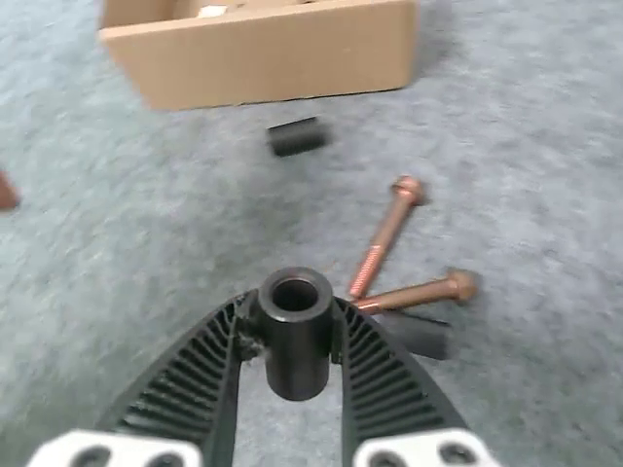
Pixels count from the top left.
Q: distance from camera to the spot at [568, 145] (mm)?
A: About 254mm.
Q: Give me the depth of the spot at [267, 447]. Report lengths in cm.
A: About 21.0cm.
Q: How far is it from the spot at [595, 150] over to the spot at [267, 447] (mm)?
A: About 237mm.
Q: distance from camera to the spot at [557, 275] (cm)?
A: About 22.2cm.
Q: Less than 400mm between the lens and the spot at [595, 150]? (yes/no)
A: Yes.
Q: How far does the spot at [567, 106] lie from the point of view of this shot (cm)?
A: About 26.6cm.
